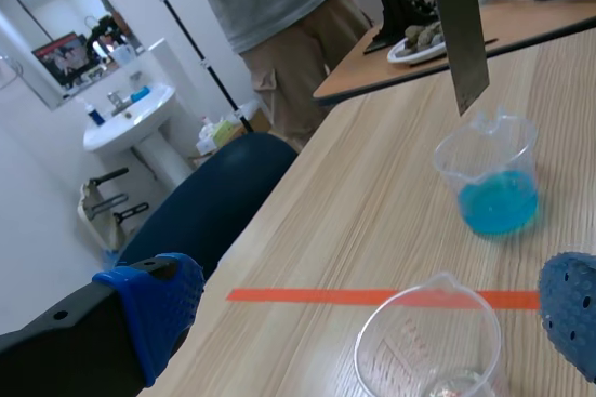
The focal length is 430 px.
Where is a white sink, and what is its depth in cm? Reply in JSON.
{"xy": [129, 116], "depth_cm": 234.2}
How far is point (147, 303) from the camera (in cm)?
9.1
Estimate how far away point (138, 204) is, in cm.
253.7
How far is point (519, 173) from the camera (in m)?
0.370
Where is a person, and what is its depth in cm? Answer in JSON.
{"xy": [280, 29], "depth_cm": 118.3}
